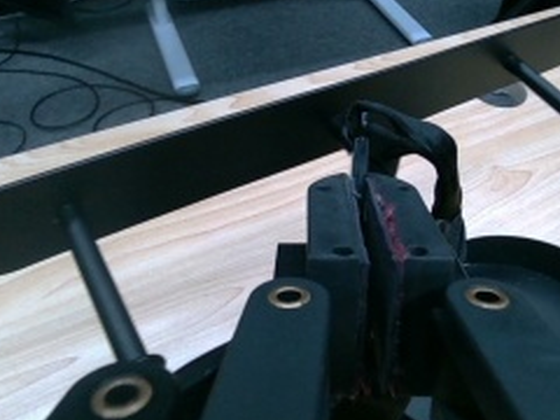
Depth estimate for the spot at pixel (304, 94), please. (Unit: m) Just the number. 0.118
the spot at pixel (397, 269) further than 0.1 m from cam No
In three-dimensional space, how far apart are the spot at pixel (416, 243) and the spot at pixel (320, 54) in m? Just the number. 1.509
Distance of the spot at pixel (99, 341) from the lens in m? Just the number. 0.291
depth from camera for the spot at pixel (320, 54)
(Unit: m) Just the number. 1.509
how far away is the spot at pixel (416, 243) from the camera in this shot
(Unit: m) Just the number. 0.080
